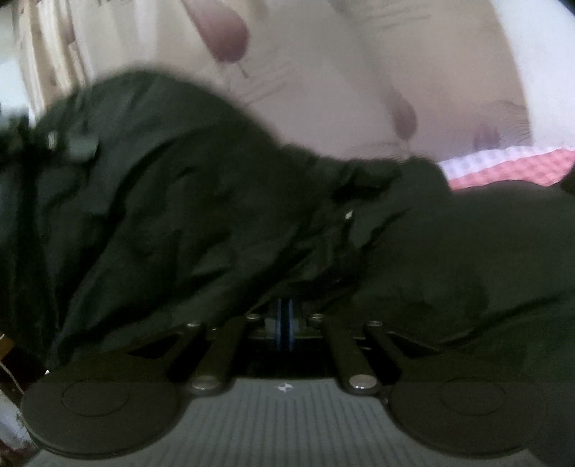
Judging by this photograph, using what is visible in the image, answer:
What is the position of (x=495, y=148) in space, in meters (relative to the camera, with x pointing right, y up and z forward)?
(0.323, 0.159, 0.306)

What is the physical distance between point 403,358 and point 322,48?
0.45 metres

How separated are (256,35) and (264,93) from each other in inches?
4.35

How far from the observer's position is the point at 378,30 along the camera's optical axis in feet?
0.88

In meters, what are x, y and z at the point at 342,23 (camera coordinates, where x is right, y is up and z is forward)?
(0.079, 0.347, 0.295)

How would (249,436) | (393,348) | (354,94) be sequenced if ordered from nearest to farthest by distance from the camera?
1. (249,436)
2. (393,348)
3. (354,94)

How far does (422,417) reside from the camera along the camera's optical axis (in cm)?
4.1

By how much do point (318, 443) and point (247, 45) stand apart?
19.18 inches

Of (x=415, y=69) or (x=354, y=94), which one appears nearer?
(x=415, y=69)

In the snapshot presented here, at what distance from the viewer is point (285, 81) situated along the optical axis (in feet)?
1.27

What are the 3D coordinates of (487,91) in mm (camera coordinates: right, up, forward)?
(295, 236, 267)

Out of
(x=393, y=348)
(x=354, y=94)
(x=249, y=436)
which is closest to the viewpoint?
(x=249, y=436)

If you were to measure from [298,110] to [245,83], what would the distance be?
0.11 metres

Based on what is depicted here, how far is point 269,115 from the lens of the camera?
0.44m

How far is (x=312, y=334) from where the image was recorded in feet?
0.31

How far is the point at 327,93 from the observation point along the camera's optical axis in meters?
0.39

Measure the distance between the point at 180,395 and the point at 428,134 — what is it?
0.44 m

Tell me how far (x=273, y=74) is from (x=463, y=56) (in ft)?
1.01

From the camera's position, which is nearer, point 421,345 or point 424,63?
point 421,345

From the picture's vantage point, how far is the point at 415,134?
0.36 m

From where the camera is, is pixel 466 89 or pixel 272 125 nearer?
pixel 466 89

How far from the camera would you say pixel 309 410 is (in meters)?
0.05

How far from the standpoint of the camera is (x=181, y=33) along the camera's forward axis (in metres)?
0.40
